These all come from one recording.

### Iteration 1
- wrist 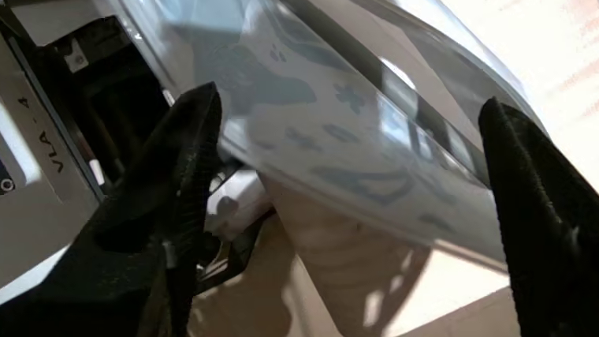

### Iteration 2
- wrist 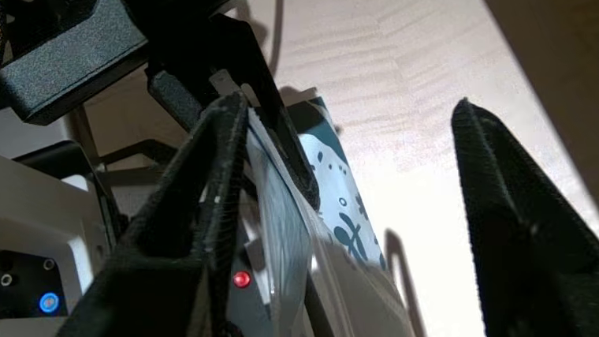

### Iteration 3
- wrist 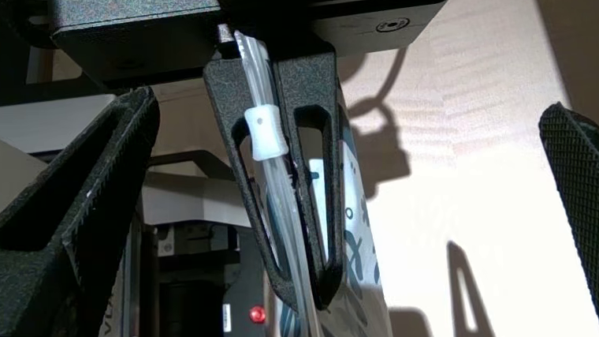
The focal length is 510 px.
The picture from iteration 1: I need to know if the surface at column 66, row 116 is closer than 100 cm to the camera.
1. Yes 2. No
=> 1
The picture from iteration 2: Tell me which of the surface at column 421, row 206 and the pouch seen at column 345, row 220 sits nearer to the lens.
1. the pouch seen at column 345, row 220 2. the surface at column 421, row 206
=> 1

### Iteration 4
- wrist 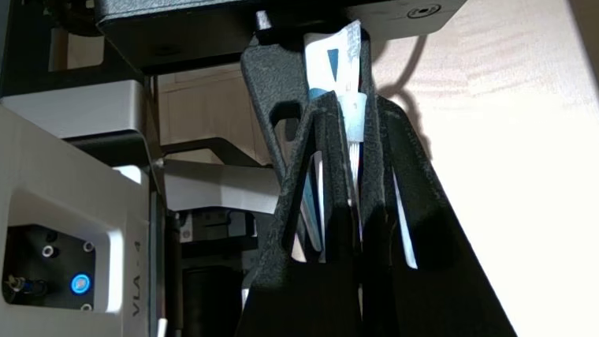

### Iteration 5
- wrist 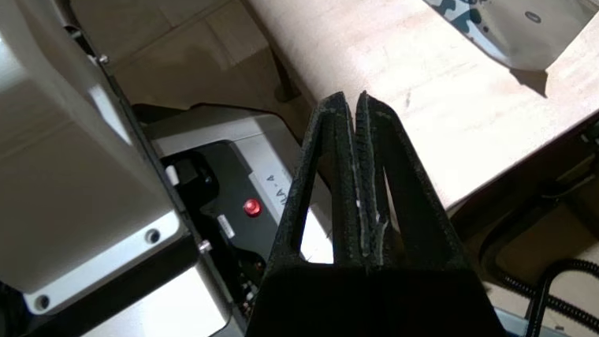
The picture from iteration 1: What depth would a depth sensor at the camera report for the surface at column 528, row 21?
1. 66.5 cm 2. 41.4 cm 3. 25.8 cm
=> 3
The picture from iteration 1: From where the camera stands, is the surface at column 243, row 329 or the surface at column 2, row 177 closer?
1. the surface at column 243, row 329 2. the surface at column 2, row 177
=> 2
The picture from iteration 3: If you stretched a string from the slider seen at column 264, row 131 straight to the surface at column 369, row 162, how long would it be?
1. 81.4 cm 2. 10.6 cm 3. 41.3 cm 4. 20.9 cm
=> 4
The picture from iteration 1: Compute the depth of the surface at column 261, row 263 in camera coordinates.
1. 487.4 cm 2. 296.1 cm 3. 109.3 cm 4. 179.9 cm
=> 3
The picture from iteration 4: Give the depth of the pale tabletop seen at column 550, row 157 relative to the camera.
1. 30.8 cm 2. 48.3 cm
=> 1
